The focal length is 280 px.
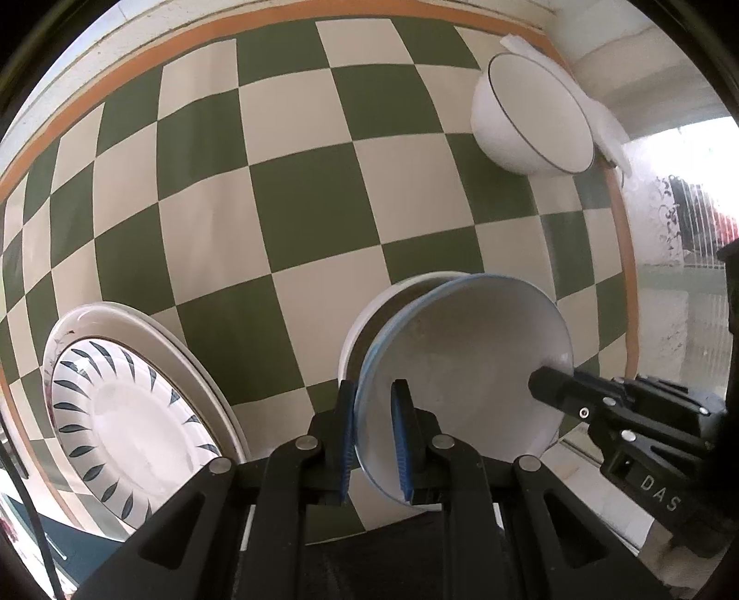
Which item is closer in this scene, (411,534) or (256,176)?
(256,176)

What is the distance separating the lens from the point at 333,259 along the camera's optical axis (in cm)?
18.2

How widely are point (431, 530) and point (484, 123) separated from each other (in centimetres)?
35.2

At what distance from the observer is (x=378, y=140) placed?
17.8 centimetres

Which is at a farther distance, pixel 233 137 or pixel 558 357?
pixel 233 137

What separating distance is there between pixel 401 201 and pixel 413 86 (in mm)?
111

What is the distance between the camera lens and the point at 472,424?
5.95 inches

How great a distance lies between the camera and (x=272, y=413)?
0.183m

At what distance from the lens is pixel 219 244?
16.6 centimetres

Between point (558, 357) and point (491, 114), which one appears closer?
point (558, 357)

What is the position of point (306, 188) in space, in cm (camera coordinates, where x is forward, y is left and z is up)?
(17.3, 4.3, 8.3)

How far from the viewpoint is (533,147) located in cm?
13.9

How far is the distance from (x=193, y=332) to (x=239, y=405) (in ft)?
0.199

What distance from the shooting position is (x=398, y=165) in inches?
7.20

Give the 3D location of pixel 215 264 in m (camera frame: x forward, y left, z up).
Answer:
(0.166, 0.104, 0.033)

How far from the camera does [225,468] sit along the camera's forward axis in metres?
0.062

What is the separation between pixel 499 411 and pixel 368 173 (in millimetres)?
174

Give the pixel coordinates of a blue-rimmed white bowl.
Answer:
(467, 365)
